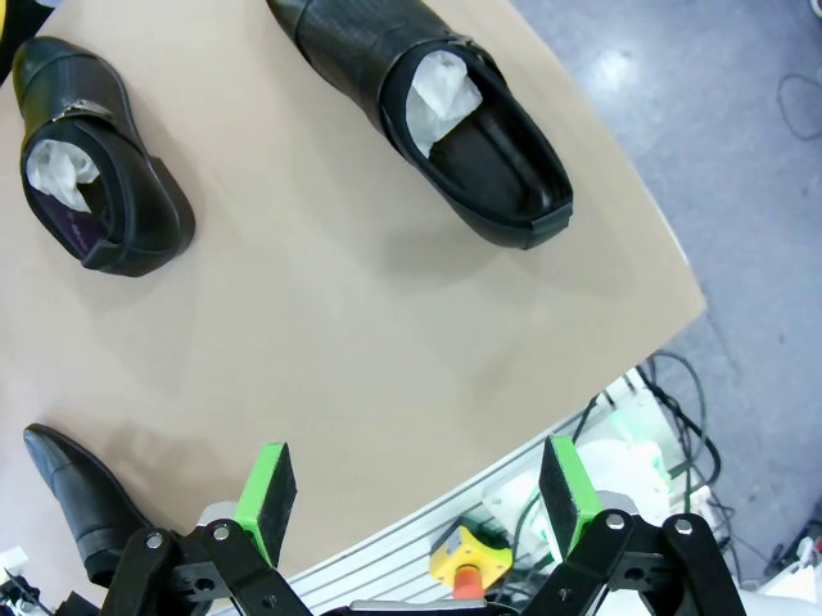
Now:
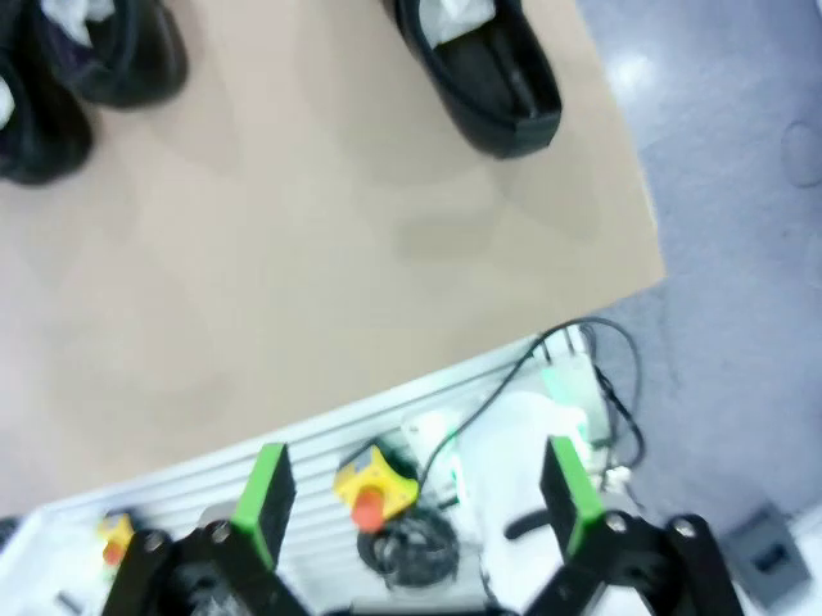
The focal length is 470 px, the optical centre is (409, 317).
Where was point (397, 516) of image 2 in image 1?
[497, 584]
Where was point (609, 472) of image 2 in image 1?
[691, 495]
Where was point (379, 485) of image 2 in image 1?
[474, 562]
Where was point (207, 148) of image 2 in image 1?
[233, 293]
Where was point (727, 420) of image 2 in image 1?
[795, 391]
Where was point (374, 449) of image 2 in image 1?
[461, 529]
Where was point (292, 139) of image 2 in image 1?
[313, 268]
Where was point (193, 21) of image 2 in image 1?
[183, 168]
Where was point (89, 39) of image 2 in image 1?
[85, 203]
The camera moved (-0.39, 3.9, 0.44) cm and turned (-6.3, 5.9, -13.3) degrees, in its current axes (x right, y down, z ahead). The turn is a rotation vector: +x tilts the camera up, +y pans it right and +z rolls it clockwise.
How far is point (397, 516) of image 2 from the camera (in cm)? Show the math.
In image 1: (497, 584)
Lens distortion: too large to triangulate
Estimated depth: about 60.9 cm
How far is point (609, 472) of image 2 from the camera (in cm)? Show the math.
In image 1: (691, 495)
Lens distortion: too large to triangulate
Estimated depth: about 50.9 cm
